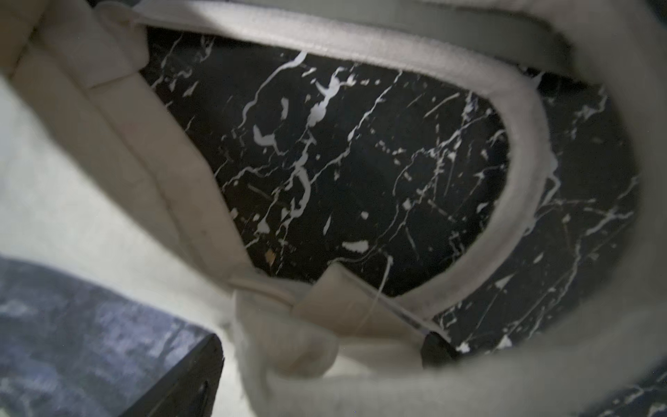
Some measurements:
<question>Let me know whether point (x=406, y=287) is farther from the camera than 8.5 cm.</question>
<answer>yes</answer>
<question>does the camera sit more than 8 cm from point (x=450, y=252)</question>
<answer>yes</answer>
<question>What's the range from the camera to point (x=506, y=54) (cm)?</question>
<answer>11.7 cm or so.</answer>
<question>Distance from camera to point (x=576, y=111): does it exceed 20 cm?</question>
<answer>no</answer>
